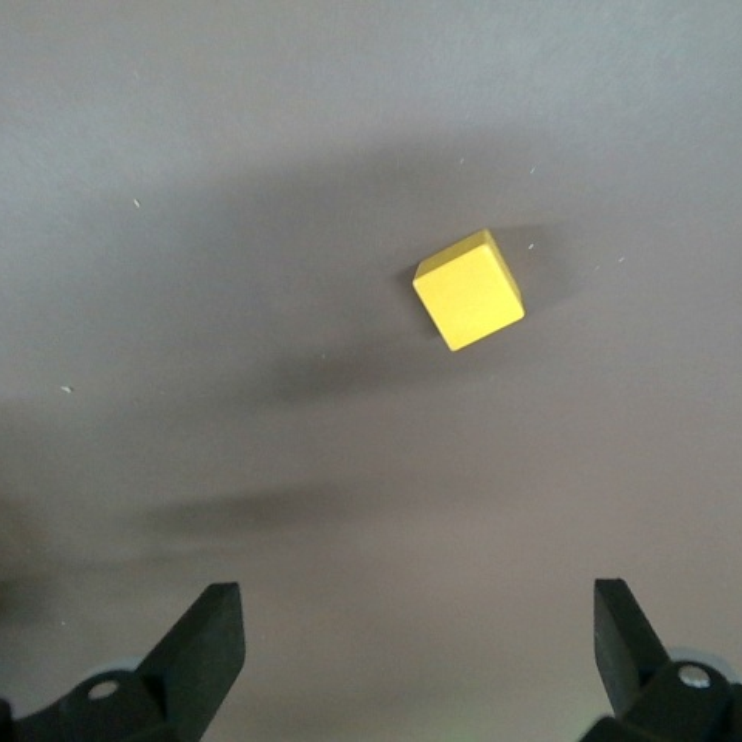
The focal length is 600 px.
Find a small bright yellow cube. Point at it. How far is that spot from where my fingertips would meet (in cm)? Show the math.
Where the fingertips would meet: pixel (418, 591), depth ≈ 16.4 cm
Small bright yellow cube: pixel (466, 286), depth ≈ 35.1 cm
Forward = object depth - fingertip depth = 35.1 - 16.4 = 18.7 cm
Right of the fingertips ≈ 1.5 cm
Down from the fingertips ≈ -11.1 cm
Total distance = √(forward² + right² + down²) = √(18.7² + 1.5² + (-11.1)²) = 21.8 cm
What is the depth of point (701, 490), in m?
0.45
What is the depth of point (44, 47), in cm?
34.8
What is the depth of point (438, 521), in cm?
47.3
